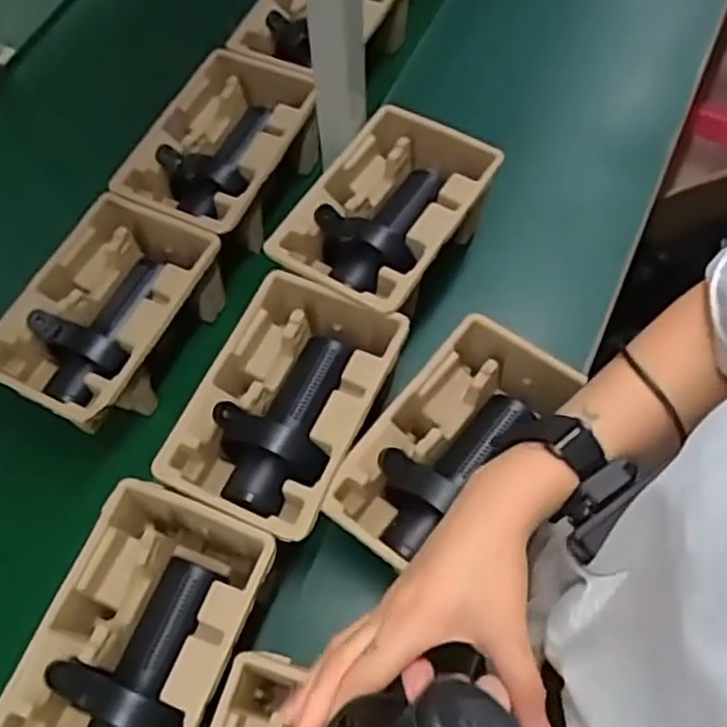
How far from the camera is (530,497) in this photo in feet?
1.283

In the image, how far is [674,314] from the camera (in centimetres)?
43.5

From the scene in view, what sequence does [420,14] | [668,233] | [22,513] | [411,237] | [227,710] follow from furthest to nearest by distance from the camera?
[668,233]
[420,14]
[22,513]
[411,237]
[227,710]

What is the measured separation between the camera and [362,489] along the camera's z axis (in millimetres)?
595

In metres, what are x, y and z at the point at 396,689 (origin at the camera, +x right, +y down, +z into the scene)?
(0.017, 0.166, 0.354)

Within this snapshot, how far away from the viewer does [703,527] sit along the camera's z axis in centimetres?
25.7

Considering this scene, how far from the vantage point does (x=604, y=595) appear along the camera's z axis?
0.371 metres

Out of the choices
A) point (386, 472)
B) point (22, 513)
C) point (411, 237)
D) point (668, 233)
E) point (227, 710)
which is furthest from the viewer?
point (668, 233)

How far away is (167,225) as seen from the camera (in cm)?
71.0

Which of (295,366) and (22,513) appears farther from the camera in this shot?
(22,513)

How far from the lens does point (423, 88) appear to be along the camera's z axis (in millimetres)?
1360

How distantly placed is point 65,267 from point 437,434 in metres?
0.398

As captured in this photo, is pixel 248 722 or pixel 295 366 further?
pixel 295 366

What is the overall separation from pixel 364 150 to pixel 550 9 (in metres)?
0.707

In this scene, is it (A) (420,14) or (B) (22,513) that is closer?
(B) (22,513)

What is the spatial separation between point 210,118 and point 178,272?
0.228 metres

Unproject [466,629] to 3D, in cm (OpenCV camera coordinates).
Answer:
(5.3, 13.7, 36.1)

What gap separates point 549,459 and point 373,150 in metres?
0.463

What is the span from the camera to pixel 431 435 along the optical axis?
600 mm

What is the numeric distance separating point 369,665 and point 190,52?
1.174m

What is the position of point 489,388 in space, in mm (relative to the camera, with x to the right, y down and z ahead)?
(110, 23, 625)

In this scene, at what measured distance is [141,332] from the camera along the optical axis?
2.146ft

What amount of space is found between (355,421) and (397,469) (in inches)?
2.11
